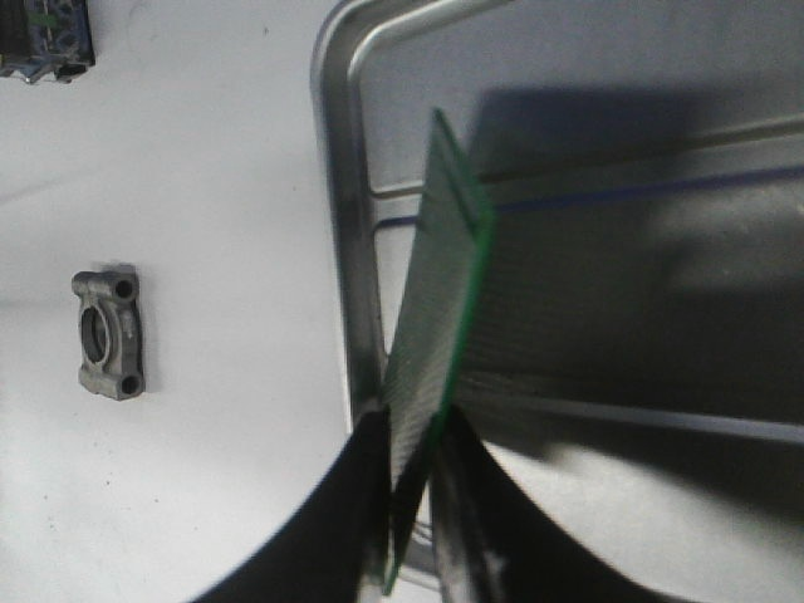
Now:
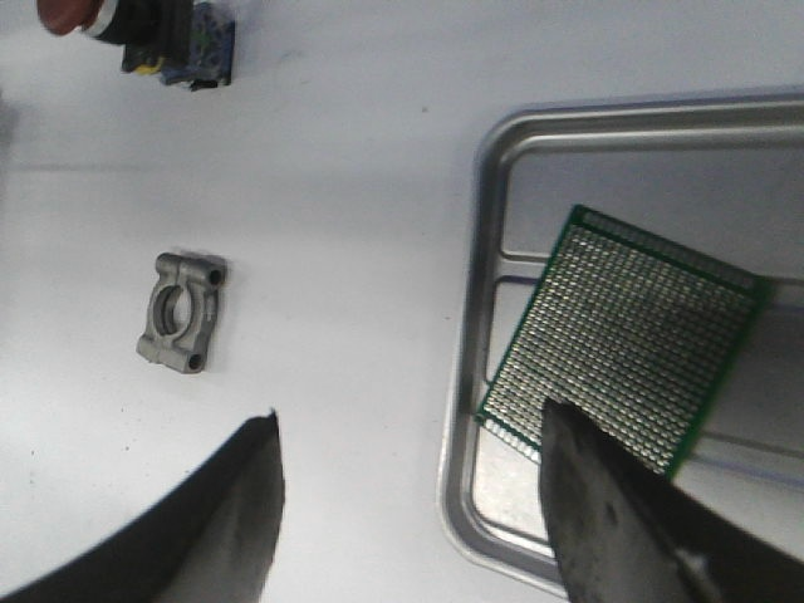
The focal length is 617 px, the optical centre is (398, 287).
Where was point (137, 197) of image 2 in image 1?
[55, 217]
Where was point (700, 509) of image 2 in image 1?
on the gripper
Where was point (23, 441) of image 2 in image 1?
[36, 484]
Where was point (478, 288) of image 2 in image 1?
[355, 243]
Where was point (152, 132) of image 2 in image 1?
[50, 143]
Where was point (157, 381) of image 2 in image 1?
[113, 409]
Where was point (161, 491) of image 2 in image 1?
[141, 523]
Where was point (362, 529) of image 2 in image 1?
hidden
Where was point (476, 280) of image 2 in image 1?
[347, 236]
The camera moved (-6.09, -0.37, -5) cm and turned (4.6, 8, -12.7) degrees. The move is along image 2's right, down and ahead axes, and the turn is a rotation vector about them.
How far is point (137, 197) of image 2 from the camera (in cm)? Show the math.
Same point in image 1: (55, 217)
Lens distortion: small
Corrected for the turn = (55, 217) rotated by (-4.6, -8, 12.7) degrees = (-41, 173)
Parallax in x = -41 - 137 = -178 px
Pixels from centre = -41 - 398 = -439 px
Depth = (focal length * move right - pixels from centre * move ahead) / parallax = (617 * (-6.09) - (-439) * (-5)) / (-178) = (-3757.53 - 2195) / (-178) = -5952.53 / (-178) = 33.4 cm
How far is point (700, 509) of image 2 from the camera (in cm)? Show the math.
Same point in image 1: it moves with the camera, so can't triangulate
Depth ≈ 7.8 cm
